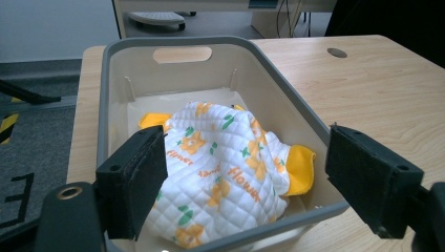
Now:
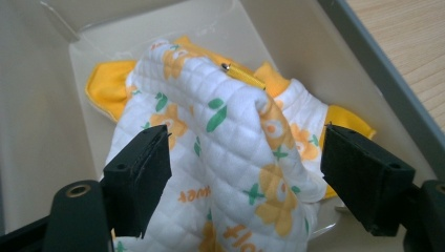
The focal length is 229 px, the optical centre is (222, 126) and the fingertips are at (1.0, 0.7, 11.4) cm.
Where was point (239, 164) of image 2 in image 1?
[238, 139]
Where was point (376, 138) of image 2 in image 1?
[317, 161]
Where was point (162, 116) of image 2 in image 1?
[189, 138]
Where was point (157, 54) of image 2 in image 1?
[193, 105]
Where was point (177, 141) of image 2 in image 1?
[198, 150]
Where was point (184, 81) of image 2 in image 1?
[210, 113]
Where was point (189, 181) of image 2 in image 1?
[205, 167]
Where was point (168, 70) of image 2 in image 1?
[199, 111]
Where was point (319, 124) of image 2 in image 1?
[285, 155]
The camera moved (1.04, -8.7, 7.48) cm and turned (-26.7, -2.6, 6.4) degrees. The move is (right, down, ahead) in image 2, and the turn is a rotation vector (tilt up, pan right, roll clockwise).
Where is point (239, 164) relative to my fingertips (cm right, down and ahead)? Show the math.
In image 1: (238, 139)
Lens distortion: small
Without the rotation = (238, 139) rotated by (26.7, 2.6, -6.4) degrees = (246, 24)
Parallax in y = 24 − 164 = -140 px
Pixels from centre = 24 − 126 = -102 px
Depth = (focal length × move down − pixels from centre × move ahead) ÷ parallax = (229 × (-8.7) − (-102) × 7.48) ÷ (-140) = (-1992.3 − (-762.96)) ÷ (-140) = -1229.34 ÷ (-140) = 8.8 cm
Right of the camera = (x − centre x) × depth ÷ focal length = (239 − 222) × 8.8 ÷ 229 = 0.7 cm
Down from the camera = (y − centre y) × depth ÷ focal length = (164 − 126) × 8.8 ÷ 229 = 1.5 cm
From the fingertips = (right, down, depth) − fingertips = (0.7, 1.5, 8.8) − (1.0, 0.7, 11.4) = (-0.3, 0.8, -2.6) cm
If I closed now, would that point be between the fingertips? maybe
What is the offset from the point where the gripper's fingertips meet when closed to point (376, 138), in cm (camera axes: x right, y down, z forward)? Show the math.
In image 1: (317, 161)
Lens distortion: small
Without the rotation = (317, 161) rotated by (26.7, 2.6, -6.4) degrees = (332, 39)
Parallax in y = 39 − 138 = -99 px
Pixels from centre = 39 − 126 = -87 px
Depth = (focal length × move down − pixels from centre × move ahead) ÷ parallax = (229 × (-8.7) − (-87) × 7.48) ÷ (-99) = (-1992.3 − (-650.76)) ÷ (-99) = -1341.54 ÷ (-99) = 13.6 cm
Right of the camera = (x − centre x) × depth ÷ focal length = (376 − 222) × 13.6 ÷ 229 = 9.1 cm
Down from the camera = (y − centre y) × depth ÷ focal length = (138 − 126) × 13.6 ÷ 229 = 0.7 cm
From the fingertips = (right, down, depth) − fingertips = (9.1, 0.7, 13.6) − (1.0, 0.7, 11.4) = (8.1, 0.0, 2.2) cm
If I closed now, would that point be between the fingertips? no
